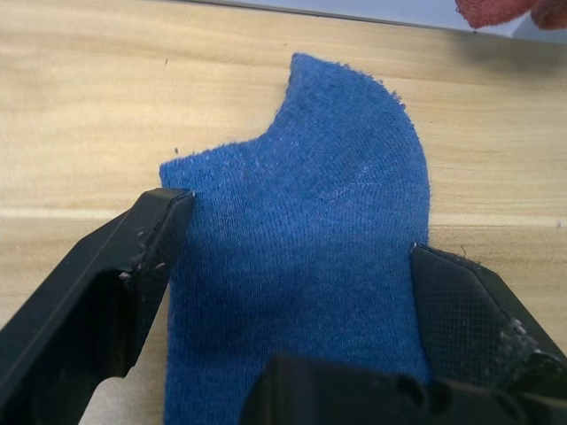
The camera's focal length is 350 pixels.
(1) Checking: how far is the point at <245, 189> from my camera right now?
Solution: 10.3 centimetres.
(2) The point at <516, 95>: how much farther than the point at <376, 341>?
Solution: 5.2 centimetres.
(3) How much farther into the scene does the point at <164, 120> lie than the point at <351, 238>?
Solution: 2.1 centimetres.
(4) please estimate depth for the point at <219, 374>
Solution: 8.7 centimetres.
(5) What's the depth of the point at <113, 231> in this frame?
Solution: 6.9 centimetres.
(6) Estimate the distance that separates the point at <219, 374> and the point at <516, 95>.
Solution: 15.8 centimetres.
